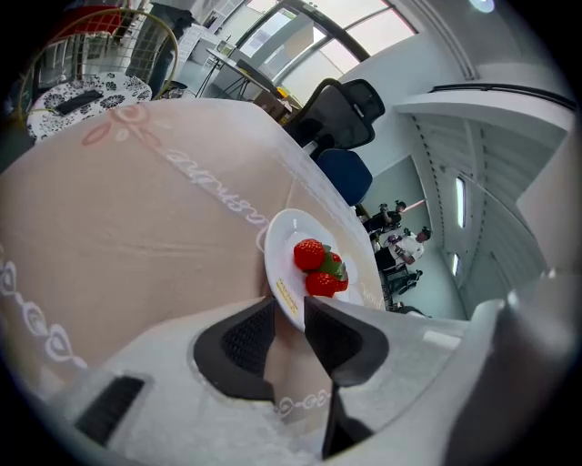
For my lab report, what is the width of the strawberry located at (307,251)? Close to 29 millimeters.
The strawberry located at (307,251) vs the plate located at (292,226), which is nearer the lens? The strawberry is in front.
